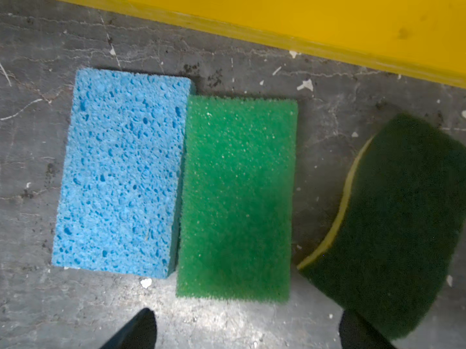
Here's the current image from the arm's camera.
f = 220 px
To increase the gap between the light blue sponge at pixel <116, 232> and the green sponge at pixel <239, 142> by moving only the light blue sponge at pixel <116, 232>, do I sweep it right or left in the image? Format: JSON
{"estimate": "left"}
To bring the light blue sponge at pixel <116, 232> into the middle of the view after focusing on the green sponge at pixel <239, 142>, should I tell the operator to pan right or left? Format: JSON
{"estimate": "left"}
